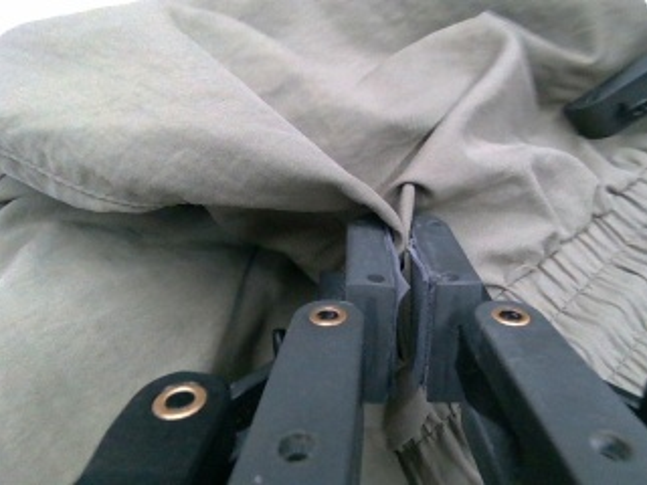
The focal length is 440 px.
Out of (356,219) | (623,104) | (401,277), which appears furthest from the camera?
(623,104)

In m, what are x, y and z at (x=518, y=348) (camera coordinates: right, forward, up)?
(0.029, 0.063, -0.016)

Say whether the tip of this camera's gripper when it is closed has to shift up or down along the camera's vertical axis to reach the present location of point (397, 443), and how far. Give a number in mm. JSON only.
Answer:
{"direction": "down", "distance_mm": 49}

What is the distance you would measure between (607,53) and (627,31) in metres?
0.011

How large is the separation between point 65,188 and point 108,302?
2.9cm

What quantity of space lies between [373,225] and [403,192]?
0.023m

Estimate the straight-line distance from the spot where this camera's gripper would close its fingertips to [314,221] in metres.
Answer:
0.027

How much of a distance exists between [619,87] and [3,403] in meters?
0.229

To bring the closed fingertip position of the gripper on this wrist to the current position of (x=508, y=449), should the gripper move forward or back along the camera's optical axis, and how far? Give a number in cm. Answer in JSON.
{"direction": "back", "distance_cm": 4.8}

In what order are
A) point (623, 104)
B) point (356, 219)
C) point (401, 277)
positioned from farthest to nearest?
point (623, 104) → point (356, 219) → point (401, 277)

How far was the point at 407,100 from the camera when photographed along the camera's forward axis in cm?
14.1

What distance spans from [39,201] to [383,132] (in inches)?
3.94

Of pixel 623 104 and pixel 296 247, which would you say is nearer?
pixel 296 247

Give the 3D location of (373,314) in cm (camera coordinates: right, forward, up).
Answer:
(1.0, 8.2, -1.4)

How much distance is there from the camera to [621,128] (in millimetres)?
184

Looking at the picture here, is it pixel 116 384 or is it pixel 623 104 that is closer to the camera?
pixel 116 384

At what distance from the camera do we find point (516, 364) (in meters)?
0.060

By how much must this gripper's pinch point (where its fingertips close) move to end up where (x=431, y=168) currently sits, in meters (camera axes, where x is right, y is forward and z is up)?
(0.013, 0.022, 0.025)

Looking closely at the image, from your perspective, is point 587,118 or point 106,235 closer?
point 106,235

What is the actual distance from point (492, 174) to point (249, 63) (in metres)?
0.085

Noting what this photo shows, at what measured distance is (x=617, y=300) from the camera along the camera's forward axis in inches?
5.95

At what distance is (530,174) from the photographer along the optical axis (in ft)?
0.514

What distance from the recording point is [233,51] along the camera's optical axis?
12.6 cm

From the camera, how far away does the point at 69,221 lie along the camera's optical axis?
128 millimetres

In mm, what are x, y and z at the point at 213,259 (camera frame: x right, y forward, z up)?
(-32, 131, -5)

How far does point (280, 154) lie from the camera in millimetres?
95

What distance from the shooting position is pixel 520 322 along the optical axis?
7.0cm
